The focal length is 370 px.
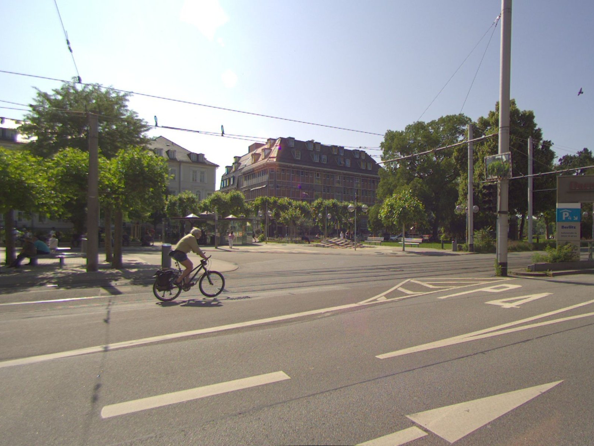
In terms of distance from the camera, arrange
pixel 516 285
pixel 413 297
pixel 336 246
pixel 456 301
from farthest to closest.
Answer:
pixel 336 246 → pixel 516 285 → pixel 413 297 → pixel 456 301

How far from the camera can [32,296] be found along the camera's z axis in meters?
10.0

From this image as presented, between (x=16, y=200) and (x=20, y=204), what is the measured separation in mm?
311

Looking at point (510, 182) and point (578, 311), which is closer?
point (578, 311)

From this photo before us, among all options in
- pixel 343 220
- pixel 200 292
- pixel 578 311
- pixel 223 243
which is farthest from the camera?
pixel 343 220

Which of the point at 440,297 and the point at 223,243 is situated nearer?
the point at 440,297

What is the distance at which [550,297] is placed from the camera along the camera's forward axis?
8.32 m

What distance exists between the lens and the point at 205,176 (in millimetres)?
73162

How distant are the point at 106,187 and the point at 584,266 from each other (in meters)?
21.3

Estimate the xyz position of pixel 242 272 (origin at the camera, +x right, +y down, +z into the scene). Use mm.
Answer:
(-2202, 1934, 15012)

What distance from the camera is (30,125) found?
3315cm

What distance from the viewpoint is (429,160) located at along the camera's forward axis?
55316 mm

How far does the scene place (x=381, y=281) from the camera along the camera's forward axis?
11554 mm

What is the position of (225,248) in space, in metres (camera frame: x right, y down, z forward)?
(-6.35, 2.20, 33.14)

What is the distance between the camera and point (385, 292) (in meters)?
9.21

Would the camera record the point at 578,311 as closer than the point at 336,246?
Yes

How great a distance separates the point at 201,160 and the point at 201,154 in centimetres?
112

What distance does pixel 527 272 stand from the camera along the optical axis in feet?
44.8

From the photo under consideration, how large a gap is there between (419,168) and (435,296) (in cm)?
4785

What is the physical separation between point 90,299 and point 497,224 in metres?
13.6

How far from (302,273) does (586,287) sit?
9.29m

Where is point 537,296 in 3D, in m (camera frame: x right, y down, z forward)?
(5.77, 1.68, 8.37)

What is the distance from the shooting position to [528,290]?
9.24m
